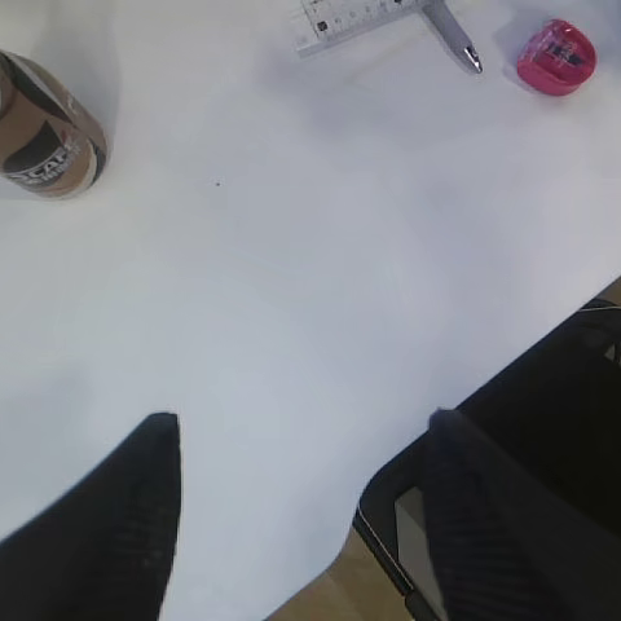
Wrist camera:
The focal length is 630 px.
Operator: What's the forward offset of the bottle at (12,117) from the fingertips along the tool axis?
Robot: Around 19.3 cm.
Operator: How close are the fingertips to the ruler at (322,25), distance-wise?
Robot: Around 34.0 cm.
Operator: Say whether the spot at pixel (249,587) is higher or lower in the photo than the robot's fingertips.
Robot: Lower.
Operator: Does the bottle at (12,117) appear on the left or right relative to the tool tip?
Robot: Left.
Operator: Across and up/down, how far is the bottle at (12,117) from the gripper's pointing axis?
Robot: Left 12.8 cm, then up 4.2 cm.
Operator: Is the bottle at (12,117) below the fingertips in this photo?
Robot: No.
